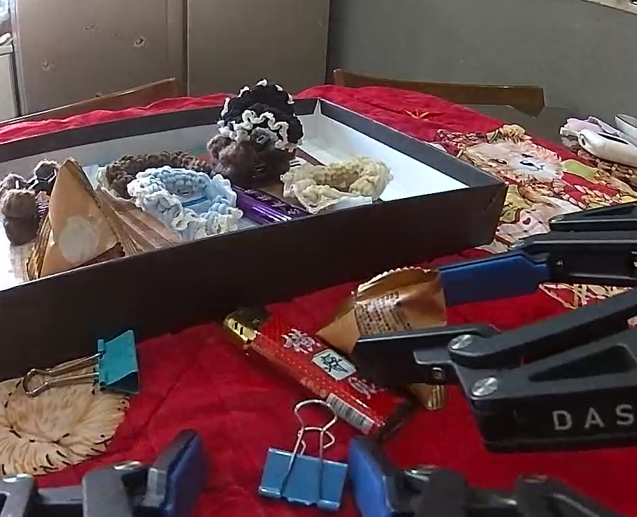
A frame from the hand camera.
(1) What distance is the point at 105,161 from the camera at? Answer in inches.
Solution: It's roughly 14.2in from the lens.
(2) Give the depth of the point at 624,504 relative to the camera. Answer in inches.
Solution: 5.8in, roughly.
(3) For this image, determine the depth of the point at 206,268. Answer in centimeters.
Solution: I'd estimate 20.7cm.
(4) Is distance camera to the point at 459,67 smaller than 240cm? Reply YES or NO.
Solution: YES
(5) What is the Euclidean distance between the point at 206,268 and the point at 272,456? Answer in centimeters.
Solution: Somewhere around 8.7cm.
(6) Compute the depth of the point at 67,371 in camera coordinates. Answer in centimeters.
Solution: 18.4cm, roughly.
